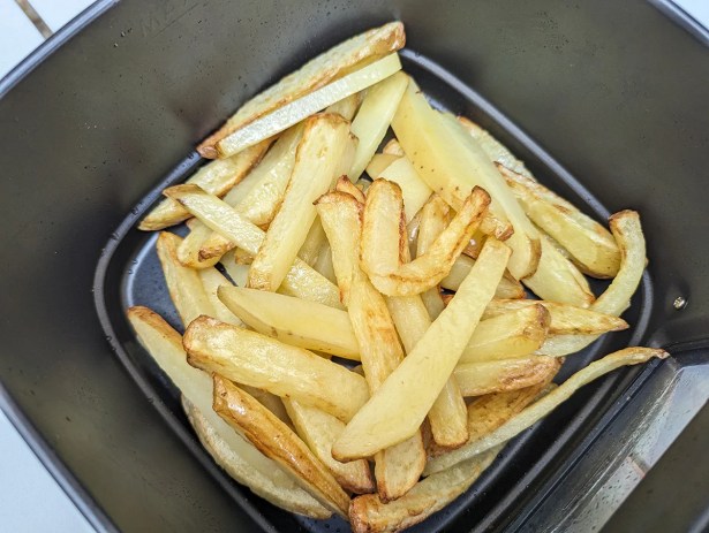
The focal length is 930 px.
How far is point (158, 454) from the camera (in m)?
0.308
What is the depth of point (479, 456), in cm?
31.0
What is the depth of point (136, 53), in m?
0.323
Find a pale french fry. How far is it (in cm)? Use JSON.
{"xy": [544, 405], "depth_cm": 30.4}
